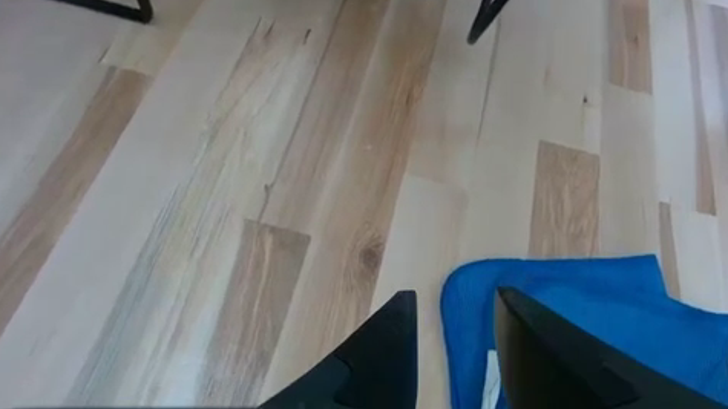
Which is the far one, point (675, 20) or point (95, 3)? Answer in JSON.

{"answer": "point (675, 20)"}

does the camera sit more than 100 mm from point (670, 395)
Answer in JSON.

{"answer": false}

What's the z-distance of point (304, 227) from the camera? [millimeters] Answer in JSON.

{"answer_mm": 302}

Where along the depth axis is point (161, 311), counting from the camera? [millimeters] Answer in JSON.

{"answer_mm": 271}

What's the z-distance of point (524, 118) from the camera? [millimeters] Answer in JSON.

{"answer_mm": 357}

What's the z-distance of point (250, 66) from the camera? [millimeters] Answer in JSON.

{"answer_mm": 358}

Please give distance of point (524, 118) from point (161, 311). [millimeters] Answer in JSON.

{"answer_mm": 269}

